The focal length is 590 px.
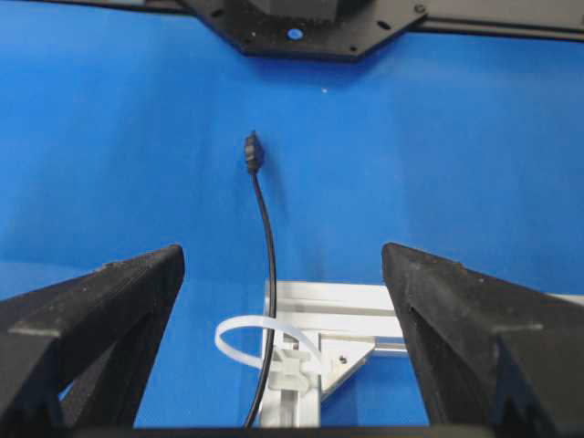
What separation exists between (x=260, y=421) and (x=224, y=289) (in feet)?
0.281

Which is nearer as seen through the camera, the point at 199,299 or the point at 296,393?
the point at 296,393

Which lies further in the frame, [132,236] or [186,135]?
[186,135]

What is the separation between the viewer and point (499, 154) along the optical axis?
0.396 meters

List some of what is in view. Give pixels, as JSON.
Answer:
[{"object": "thin black flexible wire", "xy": [268, 239]}]

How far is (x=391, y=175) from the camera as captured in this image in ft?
1.252

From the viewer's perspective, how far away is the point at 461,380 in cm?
12.2

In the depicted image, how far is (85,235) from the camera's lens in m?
0.348

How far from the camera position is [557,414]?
0.077 m

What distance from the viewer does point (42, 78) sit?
1.363 ft

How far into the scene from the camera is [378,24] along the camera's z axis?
1.489 feet

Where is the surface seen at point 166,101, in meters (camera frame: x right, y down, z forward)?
(-0.084, -0.086, 0.409)

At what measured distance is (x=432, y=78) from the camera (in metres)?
0.434

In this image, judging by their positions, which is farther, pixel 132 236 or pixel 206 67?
pixel 206 67

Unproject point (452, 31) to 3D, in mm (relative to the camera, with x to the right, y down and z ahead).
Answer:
(129, -154, 466)

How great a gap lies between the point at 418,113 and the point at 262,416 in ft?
0.793

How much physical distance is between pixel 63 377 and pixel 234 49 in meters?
0.384

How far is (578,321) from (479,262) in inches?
10.42
